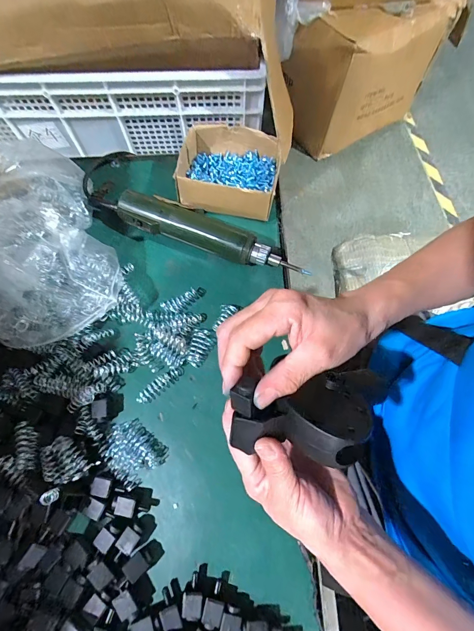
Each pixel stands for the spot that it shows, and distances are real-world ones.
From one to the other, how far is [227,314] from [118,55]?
2.141 feet

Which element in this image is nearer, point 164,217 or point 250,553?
point 250,553

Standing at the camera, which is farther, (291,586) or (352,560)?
(291,586)

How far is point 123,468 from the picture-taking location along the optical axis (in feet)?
1.137

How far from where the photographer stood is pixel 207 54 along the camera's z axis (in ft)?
2.206

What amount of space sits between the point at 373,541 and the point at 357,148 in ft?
4.615

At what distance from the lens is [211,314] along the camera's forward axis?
1.327 ft

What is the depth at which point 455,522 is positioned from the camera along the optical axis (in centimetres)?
28.5

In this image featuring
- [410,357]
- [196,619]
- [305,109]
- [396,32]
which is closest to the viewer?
[196,619]

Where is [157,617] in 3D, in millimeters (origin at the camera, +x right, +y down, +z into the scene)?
(-73, 279, 302)

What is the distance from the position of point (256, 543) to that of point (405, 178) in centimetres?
142.7

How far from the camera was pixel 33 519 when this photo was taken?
0.320 m

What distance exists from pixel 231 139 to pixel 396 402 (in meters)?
0.403

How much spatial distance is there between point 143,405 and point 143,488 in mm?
85

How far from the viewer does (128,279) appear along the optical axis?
41.3 centimetres

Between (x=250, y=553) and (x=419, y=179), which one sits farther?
(x=419, y=179)

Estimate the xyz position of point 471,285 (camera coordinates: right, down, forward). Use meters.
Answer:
(0.223, -0.028, 0.310)

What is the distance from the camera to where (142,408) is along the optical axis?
1.213 ft

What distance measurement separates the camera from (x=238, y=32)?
0.615 metres

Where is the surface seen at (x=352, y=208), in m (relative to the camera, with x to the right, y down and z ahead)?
(0.450, -0.416, 1.271)

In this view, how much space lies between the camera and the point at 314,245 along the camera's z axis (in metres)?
1.218

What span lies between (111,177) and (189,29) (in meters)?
0.383

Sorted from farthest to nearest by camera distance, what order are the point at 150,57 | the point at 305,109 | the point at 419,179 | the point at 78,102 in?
the point at 419,179, the point at 305,109, the point at 78,102, the point at 150,57
